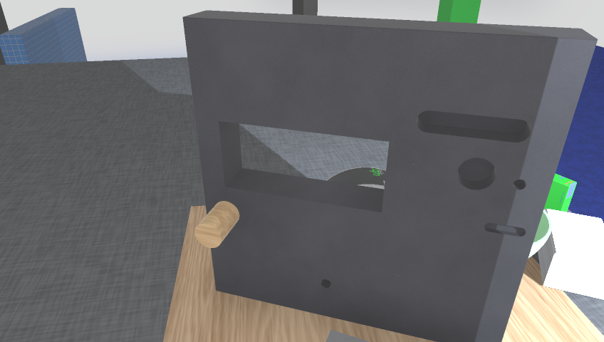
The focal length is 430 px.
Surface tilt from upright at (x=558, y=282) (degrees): 0
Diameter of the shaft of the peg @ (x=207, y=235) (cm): 1.8
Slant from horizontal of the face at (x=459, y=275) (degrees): 90
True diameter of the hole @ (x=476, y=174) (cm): 1.9
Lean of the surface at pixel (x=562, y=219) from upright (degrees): 90
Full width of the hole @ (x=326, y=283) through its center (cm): 0.7
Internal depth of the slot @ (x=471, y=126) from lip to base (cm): 1.2
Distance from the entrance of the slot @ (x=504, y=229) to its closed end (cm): 0.3
